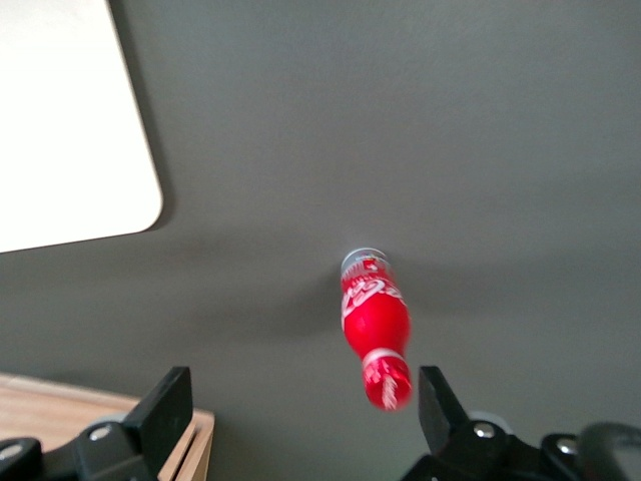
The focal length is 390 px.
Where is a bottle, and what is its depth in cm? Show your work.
Pixel: (375, 318)
Opposite edges: (343, 329), (410, 328)
Size in pixels = √((410 - 343)² + (329 - 328)²) = 67 px
Real size ≈ 4.8 cm
Depth = focal length · real size / size in pixels = 390 · 4.8 / 67 = 27.9 cm
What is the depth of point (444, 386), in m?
0.117
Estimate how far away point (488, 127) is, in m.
0.344
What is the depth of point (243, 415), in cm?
43.1
